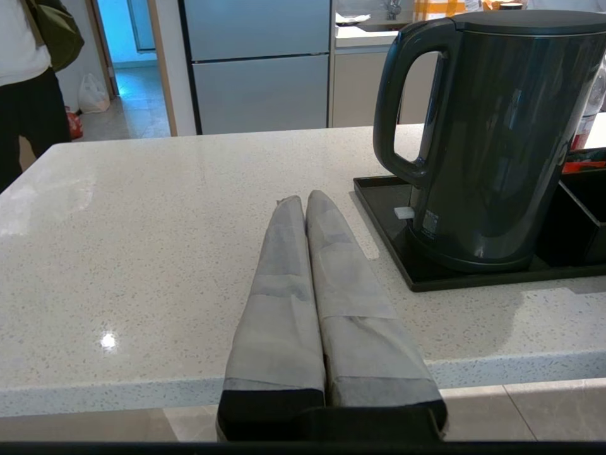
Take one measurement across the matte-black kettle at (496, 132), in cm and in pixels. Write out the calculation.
Physical size ≈ 18.1 cm
Edges: (377, 96), (566, 153)
Size in pixels = √((566 − 377)² + (153 − 96)²) = 197 px
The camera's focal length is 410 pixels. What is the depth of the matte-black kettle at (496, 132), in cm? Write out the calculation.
Distance = focal length × physical size / size in pixels = 410 × 18.1 / 197 = 37.7 cm
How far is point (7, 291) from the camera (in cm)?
47.1
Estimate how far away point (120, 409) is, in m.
0.37
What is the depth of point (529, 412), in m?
1.25
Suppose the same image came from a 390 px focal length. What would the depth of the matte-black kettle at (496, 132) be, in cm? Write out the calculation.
Distance = focal length × physical size / size in pixels = 390 × 18.1 / 197 = 35.8 cm
